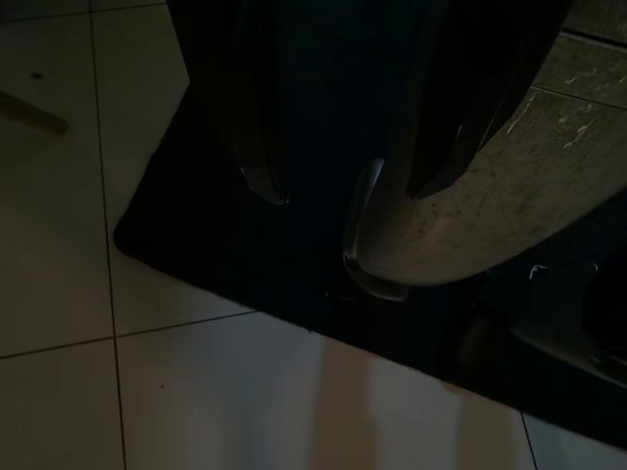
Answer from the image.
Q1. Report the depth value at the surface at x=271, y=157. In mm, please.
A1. Around 85 mm

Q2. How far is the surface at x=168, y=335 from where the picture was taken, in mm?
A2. Around 583 mm

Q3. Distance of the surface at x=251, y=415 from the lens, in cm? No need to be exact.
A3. Around 56 cm

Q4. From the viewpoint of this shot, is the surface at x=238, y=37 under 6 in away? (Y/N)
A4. Y

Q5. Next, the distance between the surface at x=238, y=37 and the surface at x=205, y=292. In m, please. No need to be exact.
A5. Around 0.57 m

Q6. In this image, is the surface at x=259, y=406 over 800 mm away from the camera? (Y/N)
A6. N

